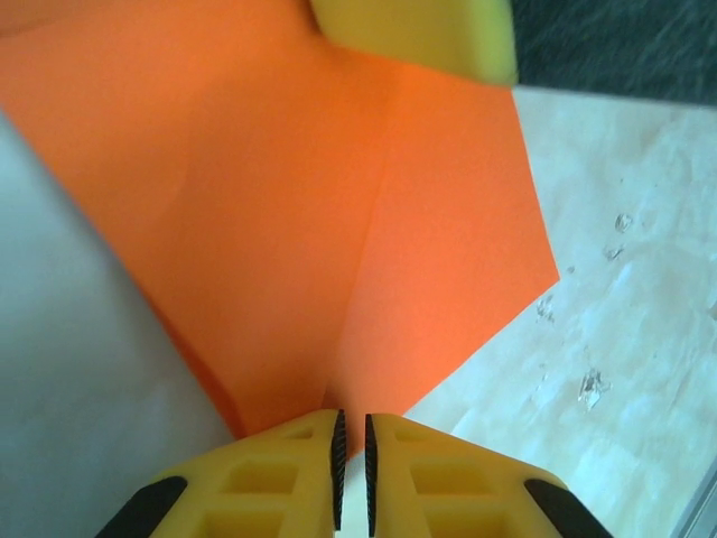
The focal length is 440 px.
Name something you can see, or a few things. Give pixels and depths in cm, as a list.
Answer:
- paper (336, 223): 9.0 cm

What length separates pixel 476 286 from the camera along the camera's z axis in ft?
0.37

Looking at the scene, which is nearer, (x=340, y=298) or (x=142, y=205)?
(x=142, y=205)

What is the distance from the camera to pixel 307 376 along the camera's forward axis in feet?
0.30

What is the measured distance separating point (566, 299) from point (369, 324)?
7.2cm

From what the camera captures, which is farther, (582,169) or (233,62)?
(582,169)

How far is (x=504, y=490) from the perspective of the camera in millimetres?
61

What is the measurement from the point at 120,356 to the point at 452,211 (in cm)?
7.6

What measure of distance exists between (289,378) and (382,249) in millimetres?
33

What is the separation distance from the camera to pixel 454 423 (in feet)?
0.37

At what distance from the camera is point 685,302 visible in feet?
0.57

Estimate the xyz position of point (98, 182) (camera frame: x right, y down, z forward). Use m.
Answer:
(-0.039, -0.014, 0.068)

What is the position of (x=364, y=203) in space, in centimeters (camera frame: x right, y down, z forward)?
(0.3, -1.5, 9.3)

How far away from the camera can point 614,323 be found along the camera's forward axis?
14.9 centimetres

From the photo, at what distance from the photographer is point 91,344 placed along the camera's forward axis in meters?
0.07

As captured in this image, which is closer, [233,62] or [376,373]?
[233,62]

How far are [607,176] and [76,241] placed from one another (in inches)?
5.71

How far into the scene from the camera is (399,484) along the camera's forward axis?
0.204 feet
